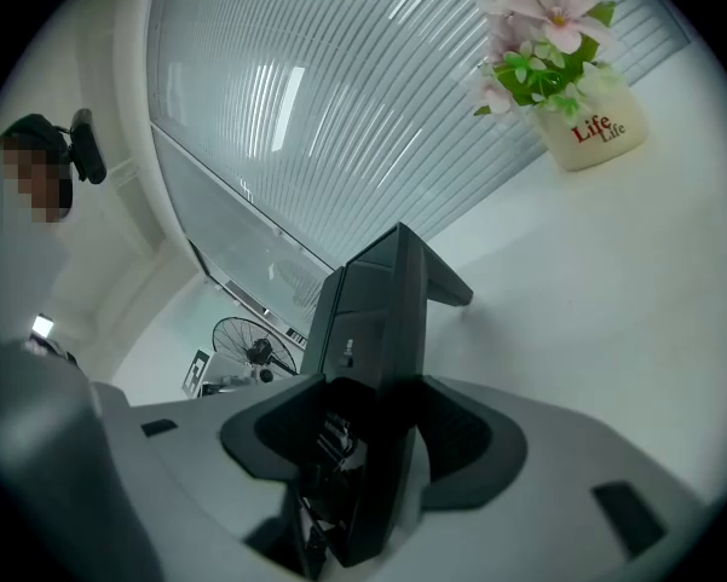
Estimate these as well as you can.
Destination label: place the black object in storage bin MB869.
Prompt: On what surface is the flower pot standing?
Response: A smooth white surface

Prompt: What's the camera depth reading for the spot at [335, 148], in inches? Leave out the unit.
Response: 13.8

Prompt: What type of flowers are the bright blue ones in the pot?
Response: The flowers in the pot are pink, not bright blue.

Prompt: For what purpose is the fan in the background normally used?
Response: Circulating air

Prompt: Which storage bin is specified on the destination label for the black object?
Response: The label specifies storage bin MB869.

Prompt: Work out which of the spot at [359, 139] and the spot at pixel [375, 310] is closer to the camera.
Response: spot at pixel [375, 310]

